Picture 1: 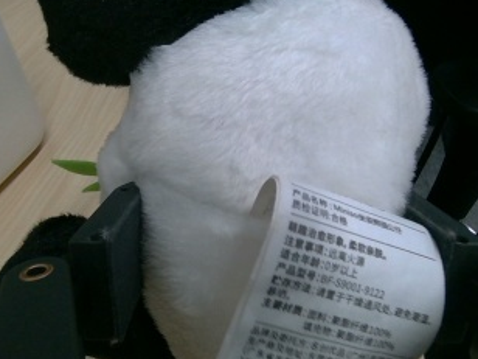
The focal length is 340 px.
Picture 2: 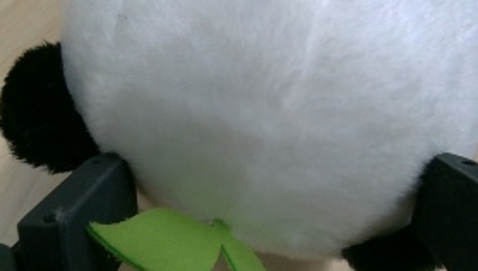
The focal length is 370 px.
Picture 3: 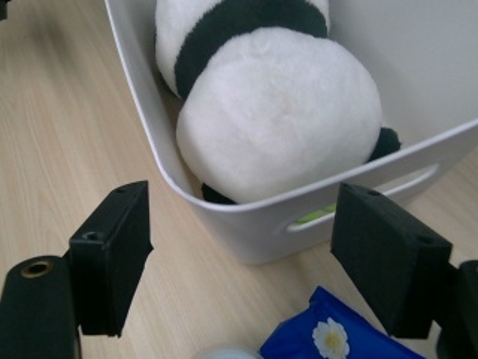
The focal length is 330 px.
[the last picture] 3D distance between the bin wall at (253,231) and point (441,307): 9.2cm
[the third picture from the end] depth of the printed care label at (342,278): 6.3cm
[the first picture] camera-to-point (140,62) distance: 9.0cm
